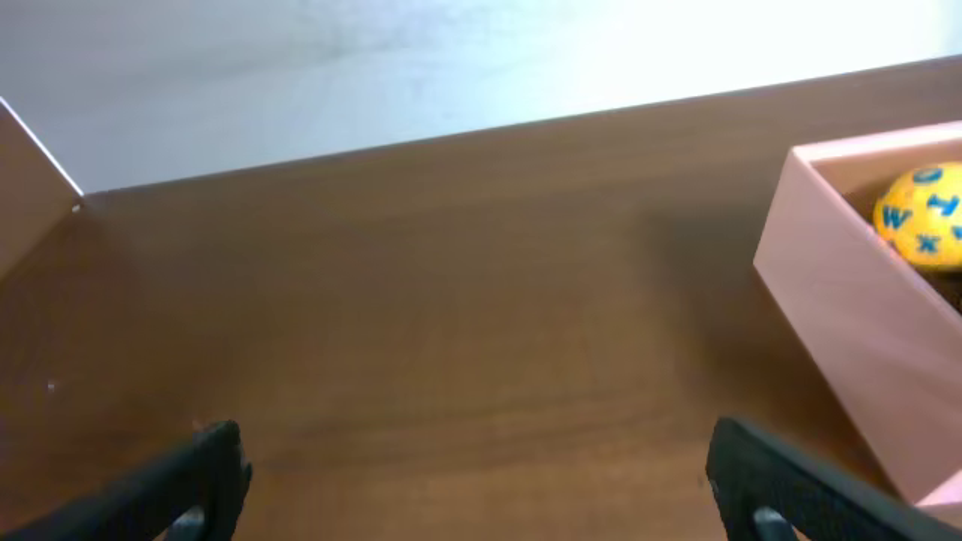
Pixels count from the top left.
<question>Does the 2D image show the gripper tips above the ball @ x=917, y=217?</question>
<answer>No</answer>
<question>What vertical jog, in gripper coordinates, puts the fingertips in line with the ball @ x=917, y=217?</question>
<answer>2.5cm down</answer>
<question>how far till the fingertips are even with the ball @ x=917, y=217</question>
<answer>About 20.3cm</answer>
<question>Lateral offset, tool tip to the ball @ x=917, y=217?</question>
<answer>25.9cm to the right</answer>
